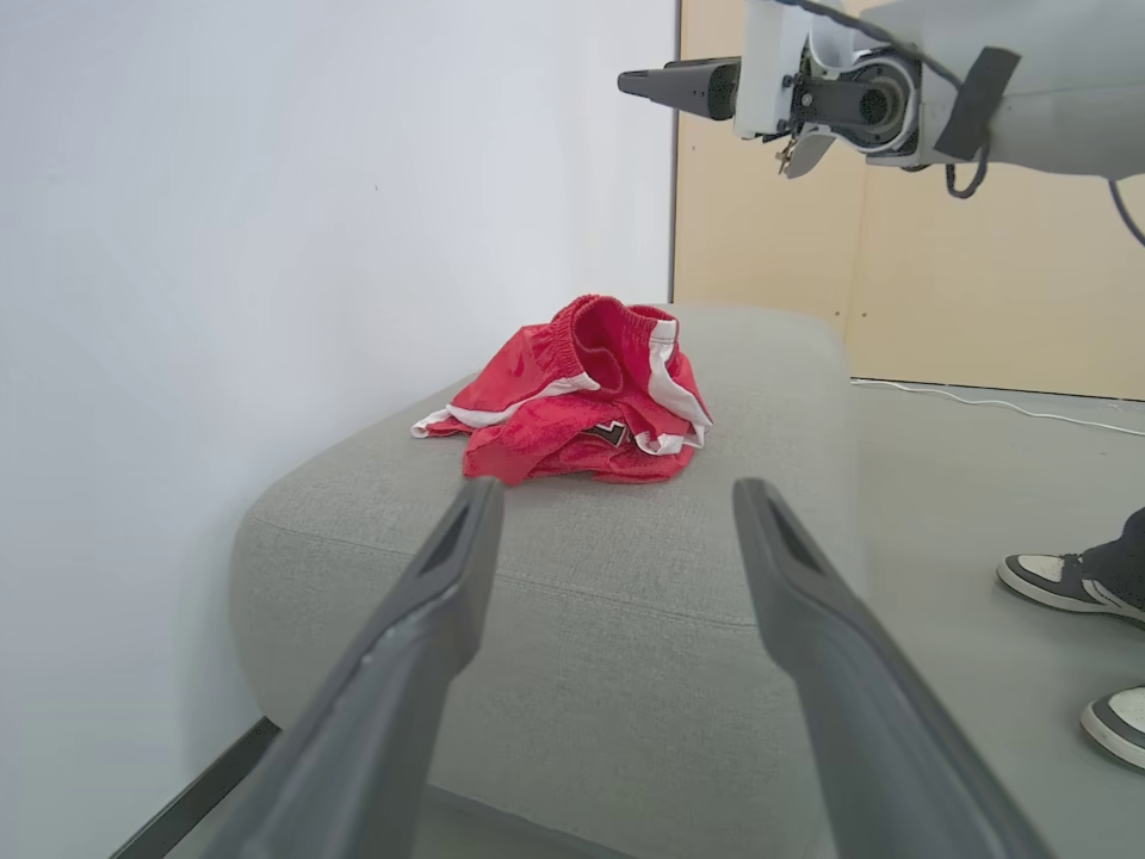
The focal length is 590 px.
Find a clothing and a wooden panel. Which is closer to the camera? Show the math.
Clothing: pixel (570, 405), depth ≈ 46.0 cm
Wooden panel: pixel (1000, 288), depth ≈ 163.9 cm
Depths: 46.0 < 163.9
Closer: clothing
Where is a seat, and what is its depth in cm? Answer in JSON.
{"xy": [606, 597], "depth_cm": 39.8}
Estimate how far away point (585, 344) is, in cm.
46.7
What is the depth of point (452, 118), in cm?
77.7
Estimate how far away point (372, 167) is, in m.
0.675
